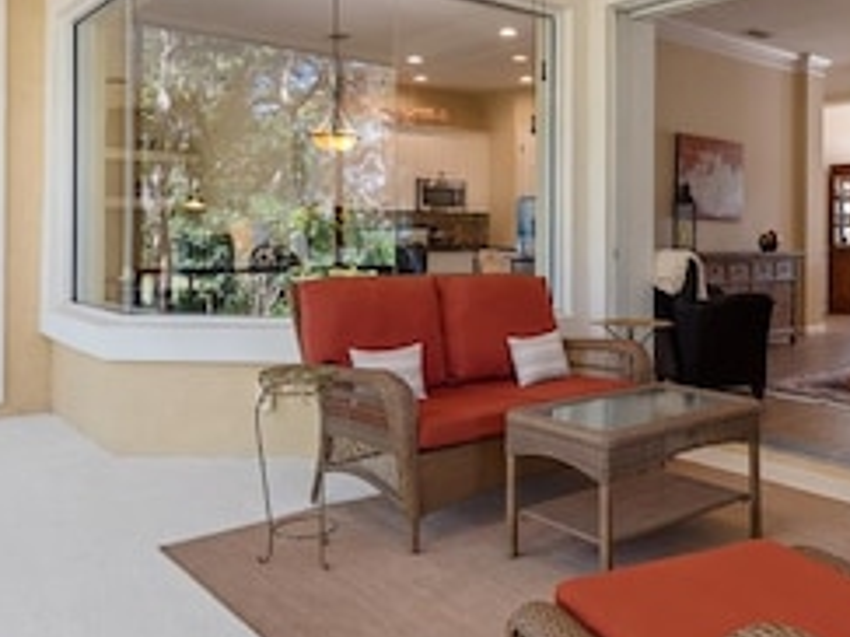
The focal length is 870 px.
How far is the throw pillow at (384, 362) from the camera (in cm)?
342.6
